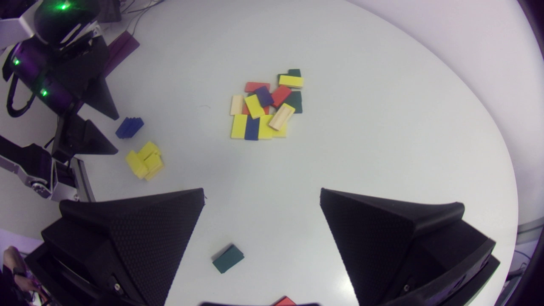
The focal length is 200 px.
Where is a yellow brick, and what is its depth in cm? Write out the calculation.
Location: (291, 81)
Edges: (279, 79), (303, 83)
Size in the image = sqrt((303 - 279)^2 + (83 - 79)^2) = 24 px
True size ≈ 4.2 cm
Depth = focal length * true size / size in the image = 200 * 4.2 / 24 = 35.0 cm
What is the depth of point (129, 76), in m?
0.406
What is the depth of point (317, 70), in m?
0.343
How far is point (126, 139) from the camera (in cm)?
32.7
